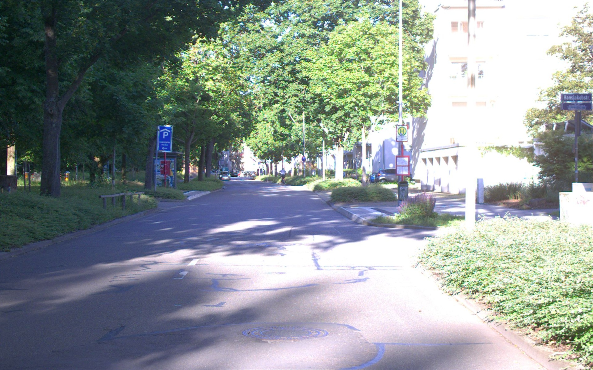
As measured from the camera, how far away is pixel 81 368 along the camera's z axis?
8.06 meters

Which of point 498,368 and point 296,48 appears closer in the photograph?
point 498,368

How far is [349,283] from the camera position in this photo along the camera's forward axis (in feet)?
46.3

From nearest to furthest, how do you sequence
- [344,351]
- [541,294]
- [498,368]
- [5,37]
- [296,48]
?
[498,368] < [344,351] < [541,294] < [5,37] < [296,48]

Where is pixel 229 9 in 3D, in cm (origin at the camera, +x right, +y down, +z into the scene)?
(-167, -440, 2724)

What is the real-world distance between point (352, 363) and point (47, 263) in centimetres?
1031

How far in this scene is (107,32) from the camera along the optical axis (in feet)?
99.5

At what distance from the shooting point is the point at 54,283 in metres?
14.4

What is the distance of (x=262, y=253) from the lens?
18.9m

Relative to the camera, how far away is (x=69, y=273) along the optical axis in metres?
15.7

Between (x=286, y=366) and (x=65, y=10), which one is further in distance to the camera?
(x=65, y=10)

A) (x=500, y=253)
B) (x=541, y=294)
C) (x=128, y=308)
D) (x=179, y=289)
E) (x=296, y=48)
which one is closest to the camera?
(x=541, y=294)

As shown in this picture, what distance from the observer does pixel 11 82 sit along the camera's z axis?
35087 mm

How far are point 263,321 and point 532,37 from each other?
63.5 meters

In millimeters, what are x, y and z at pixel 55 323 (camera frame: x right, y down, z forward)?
(-2402, 1422, 10641)

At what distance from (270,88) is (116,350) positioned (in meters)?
58.7

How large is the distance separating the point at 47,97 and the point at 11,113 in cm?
126

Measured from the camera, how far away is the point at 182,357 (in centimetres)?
847

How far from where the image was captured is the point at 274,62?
218 ft

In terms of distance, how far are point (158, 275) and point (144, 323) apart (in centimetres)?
491

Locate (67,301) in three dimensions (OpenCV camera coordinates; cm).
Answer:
(-265, 139, 1236)

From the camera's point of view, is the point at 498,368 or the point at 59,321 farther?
the point at 59,321

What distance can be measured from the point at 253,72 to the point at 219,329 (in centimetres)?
6448
